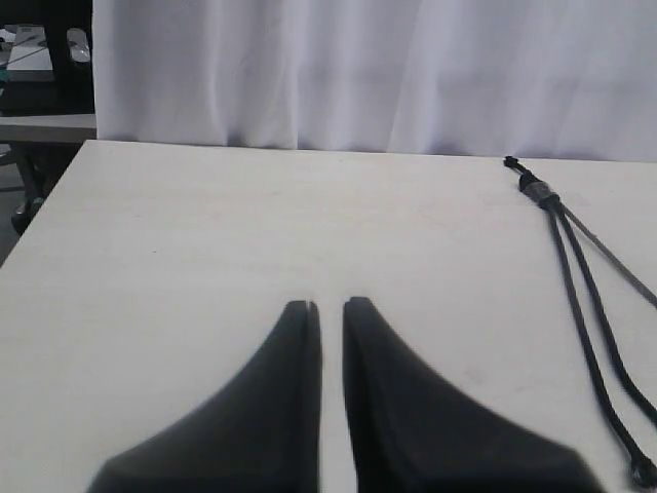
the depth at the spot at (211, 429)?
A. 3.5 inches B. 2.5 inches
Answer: B. 2.5 inches
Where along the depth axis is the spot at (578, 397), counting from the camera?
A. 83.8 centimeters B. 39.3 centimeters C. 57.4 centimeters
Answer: B. 39.3 centimeters
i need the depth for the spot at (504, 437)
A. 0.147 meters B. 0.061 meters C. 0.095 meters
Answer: B. 0.061 meters
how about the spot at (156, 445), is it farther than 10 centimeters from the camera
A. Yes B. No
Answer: B. No
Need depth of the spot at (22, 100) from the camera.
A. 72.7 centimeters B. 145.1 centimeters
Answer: A. 72.7 centimeters
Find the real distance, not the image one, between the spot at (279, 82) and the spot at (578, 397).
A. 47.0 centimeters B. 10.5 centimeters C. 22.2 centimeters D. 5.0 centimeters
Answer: A. 47.0 centimeters
